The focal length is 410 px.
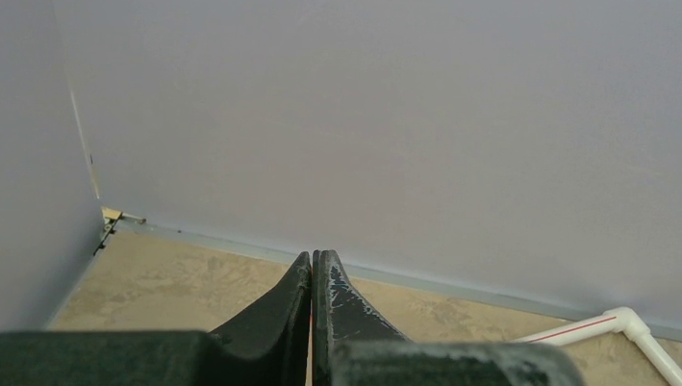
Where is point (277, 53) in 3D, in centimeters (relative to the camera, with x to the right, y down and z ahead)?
(-6.6, -14.5, 42.9)

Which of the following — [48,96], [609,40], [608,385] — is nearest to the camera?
[609,40]

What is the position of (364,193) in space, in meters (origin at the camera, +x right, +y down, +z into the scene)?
(0.030, 0.001, 0.545)

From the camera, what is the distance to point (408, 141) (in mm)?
483

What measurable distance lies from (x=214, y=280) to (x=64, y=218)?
20.2 cm

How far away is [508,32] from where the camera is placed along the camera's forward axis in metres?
0.392

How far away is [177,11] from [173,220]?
1.047 feet

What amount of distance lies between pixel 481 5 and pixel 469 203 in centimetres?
24.8

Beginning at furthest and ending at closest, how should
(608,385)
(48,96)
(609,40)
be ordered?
(608,385) → (48,96) → (609,40)

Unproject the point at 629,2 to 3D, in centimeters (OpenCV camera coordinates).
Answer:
(25.8, -17.0, 36.4)

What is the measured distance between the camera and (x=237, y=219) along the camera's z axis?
602 mm

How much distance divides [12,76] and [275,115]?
255mm

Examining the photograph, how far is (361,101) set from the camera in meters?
0.456

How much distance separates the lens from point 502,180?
50.6cm

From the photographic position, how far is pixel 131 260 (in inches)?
22.14

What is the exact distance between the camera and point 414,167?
0.507m

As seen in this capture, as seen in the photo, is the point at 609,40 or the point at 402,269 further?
the point at 402,269

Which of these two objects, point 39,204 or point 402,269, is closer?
point 39,204

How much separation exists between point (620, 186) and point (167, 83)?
21.57 inches

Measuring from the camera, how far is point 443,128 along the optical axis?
0.467 metres

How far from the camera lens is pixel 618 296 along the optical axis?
63.3 cm

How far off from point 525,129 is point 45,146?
0.537 m
